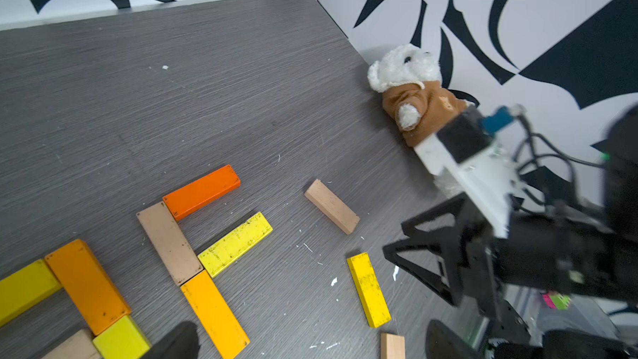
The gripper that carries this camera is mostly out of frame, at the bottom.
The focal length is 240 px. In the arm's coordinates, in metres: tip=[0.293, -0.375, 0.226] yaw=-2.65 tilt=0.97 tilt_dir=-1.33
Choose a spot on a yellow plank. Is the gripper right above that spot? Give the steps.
Yellow plank: at (28, 293)
Going straight down, the gripper lands at: (244, 329)
Offset right in the picture: about -0.194 m
Offset up in the picture: about 0.028 m
Picture right, in the arm's axes = (cos(yaw), sin(yaw)) = (cos(-2.65), sin(-2.65)) = (-0.882, -0.472)
Picture up, in the arm's axes = (-sin(yaw), cos(yaw)) = (0.472, -0.882)
Move = offset right * picture right + offset up * picture up = -0.194 * (-0.882, -0.472) + 0.028 * (0.472, -0.882) = (0.184, 0.067) m
New position = tip + move = (0.293, -0.375) + (0.184, 0.067) = (0.477, -0.308) m
Distance to move = sqrt(0.184^2 + 0.067^2) = 0.196 m
Lined up (within 0.02 m)? 0.196 >= 0.02, so no
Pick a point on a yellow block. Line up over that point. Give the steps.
Yellow block: at (378, 315)
Going straight down, the gripper lands at: (244, 329)
Offset right in the picture: about 0.177 m
Offset up in the picture: about 0.015 m
Picture right, in the arm's axes = (cos(yaw), sin(yaw)) = (cos(-2.65), sin(-2.65)) = (-0.882, -0.472)
Picture up, in the arm's axes = (-sin(yaw), cos(yaw)) = (0.472, -0.882)
Move = offset right * picture right + offset up * picture up = 0.177 * (-0.882, -0.472) + 0.015 * (0.472, -0.882) = (-0.149, -0.097) m
New position = tip + move = (0.293, -0.375) + (-0.149, -0.097) = (0.144, -0.472) m
Distance to move = sqrt((-0.149)^2 + (-0.097)^2) = 0.178 m
Lined up to begin with (within 0.02 m)? 0.178 >= 0.02, so no
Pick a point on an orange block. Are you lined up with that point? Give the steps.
Orange block: at (194, 196)
Going straight down, the gripper lands at: (244, 329)
Offset right in the picture: about -0.076 m
Offset up in the picture: about 0.139 m
Picture right, in the arm's axes = (cos(yaw), sin(yaw)) = (cos(-2.65), sin(-2.65)) = (-0.882, -0.472)
Picture up, in the arm's axes = (-sin(yaw), cos(yaw)) = (0.472, -0.882)
Move = offset right * picture right + offset up * picture up = -0.076 * (-0.882, -0.472) + 0.139 * (0.472, -0.882) = (0.133, -0.087) m
New position = tip + move = (0.293, -0.375) + (0.133, -0.087) = (0.426, -0.462) m
Distance to move = sqrt(0.133^2 + (-0.087)^2) = 0.159 m
Lined up (within 0.02 m)? 0.159 >= 0.02, so no
